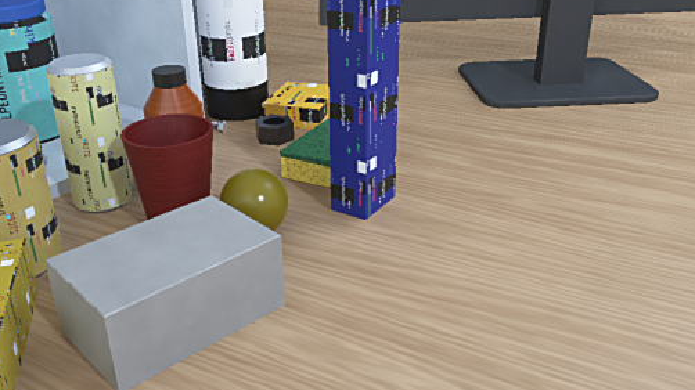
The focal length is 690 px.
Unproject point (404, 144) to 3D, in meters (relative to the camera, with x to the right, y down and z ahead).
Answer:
(0.061, -0.054, 0.740)

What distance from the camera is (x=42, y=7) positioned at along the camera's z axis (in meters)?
0.678

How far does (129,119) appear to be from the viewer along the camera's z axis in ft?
2.544

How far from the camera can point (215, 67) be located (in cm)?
78.0

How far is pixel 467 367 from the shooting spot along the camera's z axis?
1.407 ft

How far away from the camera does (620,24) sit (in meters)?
1.201

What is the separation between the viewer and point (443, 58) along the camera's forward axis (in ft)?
3.371

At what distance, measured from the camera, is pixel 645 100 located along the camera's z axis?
0.844m

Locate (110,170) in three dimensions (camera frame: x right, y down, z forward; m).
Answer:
(-0.207, -0.021, 0.591)

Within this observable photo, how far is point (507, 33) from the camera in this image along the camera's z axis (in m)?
1.153

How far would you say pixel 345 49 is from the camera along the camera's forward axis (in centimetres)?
53.3
